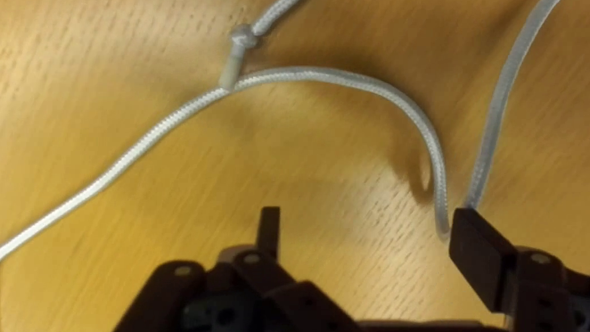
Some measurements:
Where in the image do you see the small knot, and how far from the camera (in inches)? Don't guess: give absent if it isn't shown. column 244, row 36, 7.6 in
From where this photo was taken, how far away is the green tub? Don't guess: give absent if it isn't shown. absent
